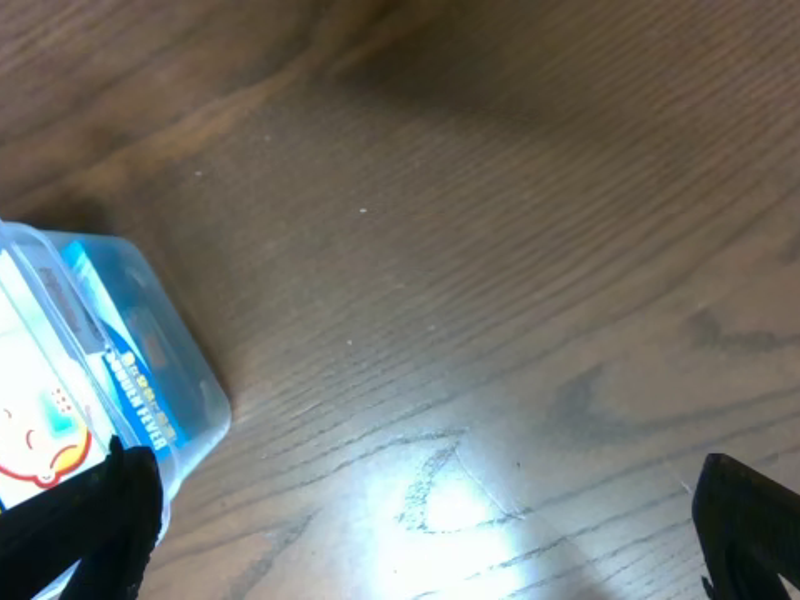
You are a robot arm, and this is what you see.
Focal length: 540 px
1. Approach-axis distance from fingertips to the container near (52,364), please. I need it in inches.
3.7 in forward.
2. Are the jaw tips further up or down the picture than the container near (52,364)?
Down.
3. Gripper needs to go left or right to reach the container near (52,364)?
left
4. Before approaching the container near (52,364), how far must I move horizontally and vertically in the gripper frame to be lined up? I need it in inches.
5.4 in left, 1.3 in down.
